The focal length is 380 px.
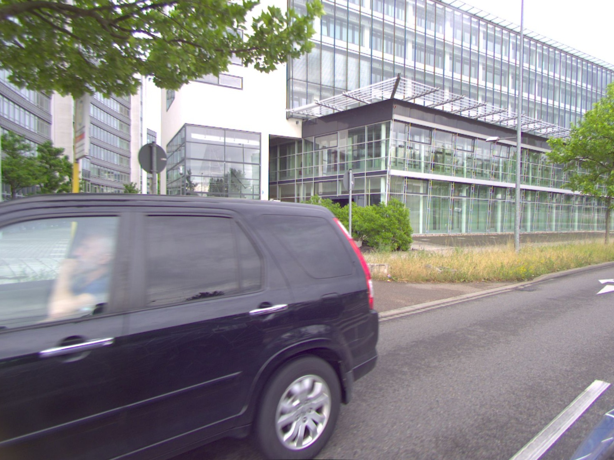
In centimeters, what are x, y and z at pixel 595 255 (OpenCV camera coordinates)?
(1198, 104, 1567)

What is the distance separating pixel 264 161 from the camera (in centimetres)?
2991

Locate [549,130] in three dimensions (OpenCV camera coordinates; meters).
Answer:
(22.70, -8.95, 35.30)

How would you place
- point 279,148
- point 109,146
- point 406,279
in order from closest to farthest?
point 406,279 → point 279,148 → point 109,146

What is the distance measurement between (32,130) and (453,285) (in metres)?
58.0

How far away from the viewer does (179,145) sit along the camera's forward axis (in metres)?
29.0

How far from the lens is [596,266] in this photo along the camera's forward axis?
47.3ft

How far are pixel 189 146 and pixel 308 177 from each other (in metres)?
9.56

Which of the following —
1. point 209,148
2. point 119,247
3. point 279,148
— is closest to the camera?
point 119,247

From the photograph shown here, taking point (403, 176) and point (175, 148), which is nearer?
point (403, 176)

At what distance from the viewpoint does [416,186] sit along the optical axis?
94.2ft

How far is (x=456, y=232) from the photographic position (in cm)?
2973

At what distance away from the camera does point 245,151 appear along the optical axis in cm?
3200

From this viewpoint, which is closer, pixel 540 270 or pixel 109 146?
pixel 540 270

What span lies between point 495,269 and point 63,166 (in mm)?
53037

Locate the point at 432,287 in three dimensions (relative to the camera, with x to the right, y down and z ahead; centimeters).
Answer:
(306, 135, 923)

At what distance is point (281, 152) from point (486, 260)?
2801 centimetres

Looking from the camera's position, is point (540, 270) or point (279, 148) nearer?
point (540, 270)

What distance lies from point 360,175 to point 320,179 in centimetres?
397

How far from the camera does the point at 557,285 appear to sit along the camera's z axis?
10054 millimetres

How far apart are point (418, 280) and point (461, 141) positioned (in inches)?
950

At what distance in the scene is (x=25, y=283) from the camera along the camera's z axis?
111 inches

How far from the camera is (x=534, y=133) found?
34.4 meters
